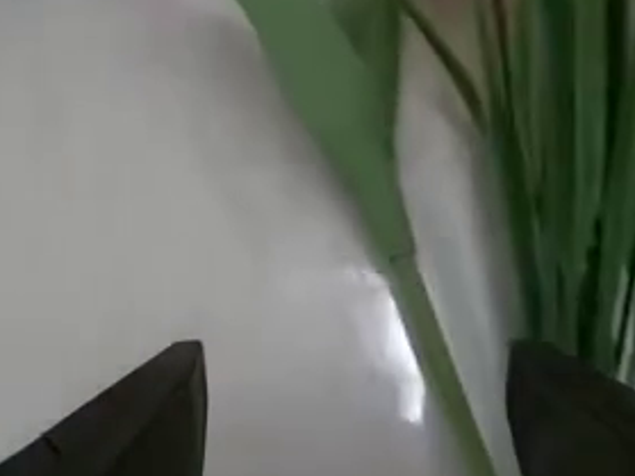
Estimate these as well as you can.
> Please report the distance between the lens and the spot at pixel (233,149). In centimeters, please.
17 cm
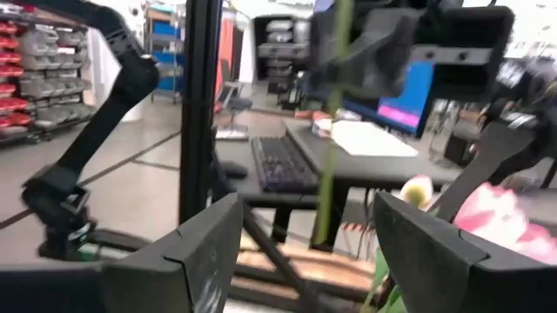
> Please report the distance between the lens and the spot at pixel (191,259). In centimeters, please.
6 cm
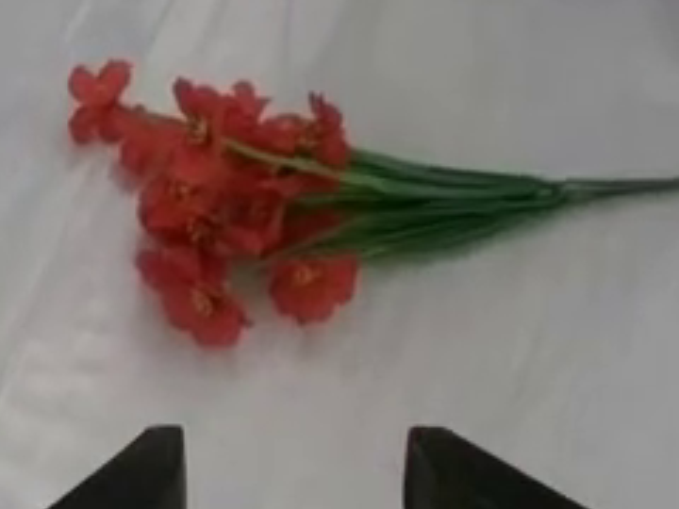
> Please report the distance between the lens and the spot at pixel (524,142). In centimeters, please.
41 cm
